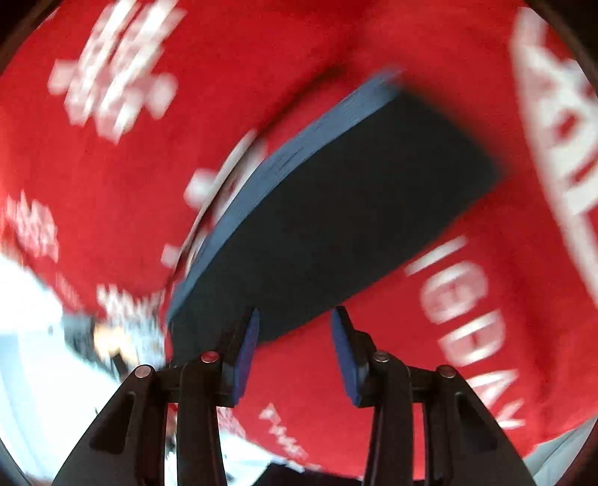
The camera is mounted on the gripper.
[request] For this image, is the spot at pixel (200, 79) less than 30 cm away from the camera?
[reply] Yes.
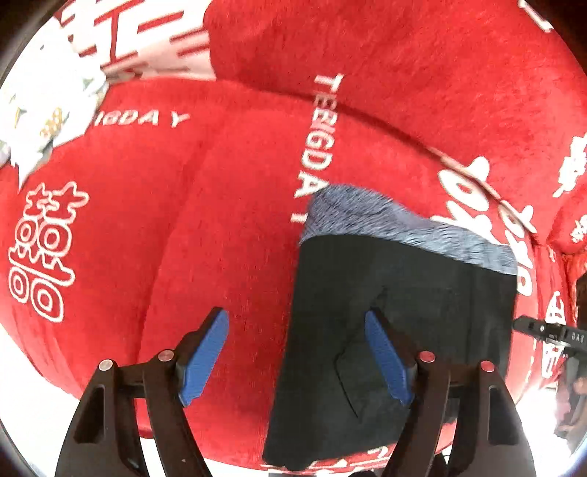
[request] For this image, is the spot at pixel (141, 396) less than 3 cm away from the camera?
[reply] No.
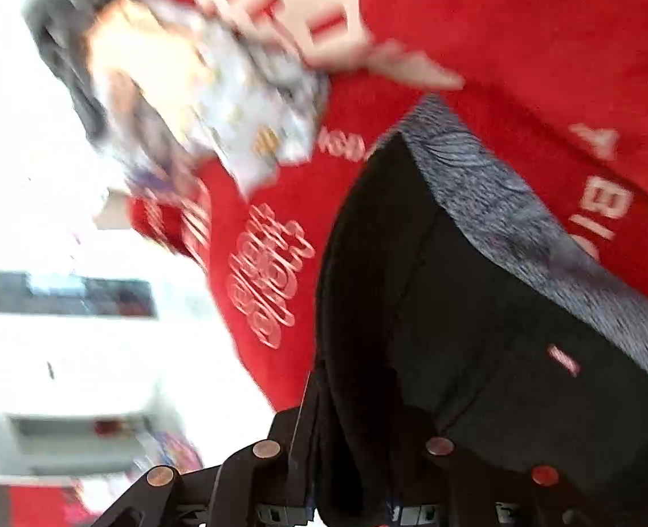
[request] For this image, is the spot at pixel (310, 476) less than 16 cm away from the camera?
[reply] Yes.
